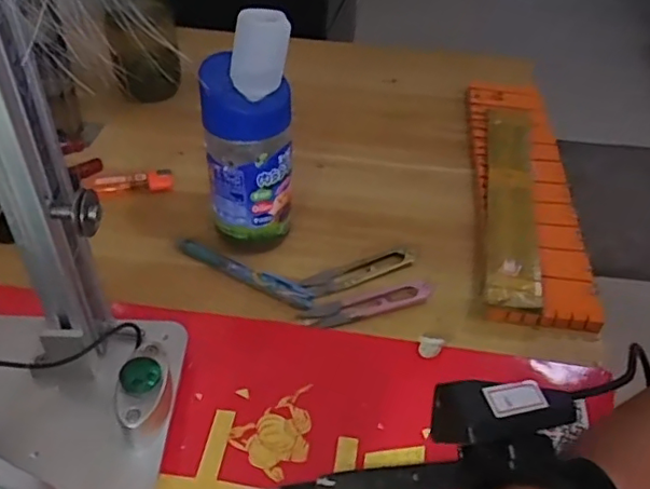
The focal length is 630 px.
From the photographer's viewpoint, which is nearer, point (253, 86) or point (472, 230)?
point (253, 86)

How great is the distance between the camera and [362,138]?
0.640 metres

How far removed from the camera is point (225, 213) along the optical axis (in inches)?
19.17

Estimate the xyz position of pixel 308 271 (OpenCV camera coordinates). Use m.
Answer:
(-0.013, 0.021, 0.500)

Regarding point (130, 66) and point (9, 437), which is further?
point (130, 66)

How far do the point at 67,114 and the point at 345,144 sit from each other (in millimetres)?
276

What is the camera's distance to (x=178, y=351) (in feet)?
1.373

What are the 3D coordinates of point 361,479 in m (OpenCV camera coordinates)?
(0.021, 0.136, 0.363)

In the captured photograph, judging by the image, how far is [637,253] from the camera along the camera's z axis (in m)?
1.482

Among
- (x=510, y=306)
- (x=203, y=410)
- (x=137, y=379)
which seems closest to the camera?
(x=137, y=379)

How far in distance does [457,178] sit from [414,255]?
0.122m

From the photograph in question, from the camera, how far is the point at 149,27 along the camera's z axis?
0.647 meters

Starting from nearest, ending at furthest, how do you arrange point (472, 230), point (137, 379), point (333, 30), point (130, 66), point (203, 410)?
point (137, 379) → point (203, 410) → point (472, 230) → point (130, 66) → point (333, 30)

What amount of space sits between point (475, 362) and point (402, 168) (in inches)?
9.10

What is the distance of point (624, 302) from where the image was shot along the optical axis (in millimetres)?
1412

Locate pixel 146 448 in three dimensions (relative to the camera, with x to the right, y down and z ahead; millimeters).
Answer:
(-104, 118, 365)

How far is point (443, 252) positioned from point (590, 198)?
1201mm

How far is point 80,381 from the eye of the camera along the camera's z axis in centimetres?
39.4

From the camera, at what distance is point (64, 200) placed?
33.3 centimetres

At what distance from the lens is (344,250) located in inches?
20.47

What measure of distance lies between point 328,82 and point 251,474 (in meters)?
0.469

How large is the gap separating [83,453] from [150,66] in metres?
0.445

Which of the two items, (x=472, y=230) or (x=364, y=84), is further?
(x=364, y=84)
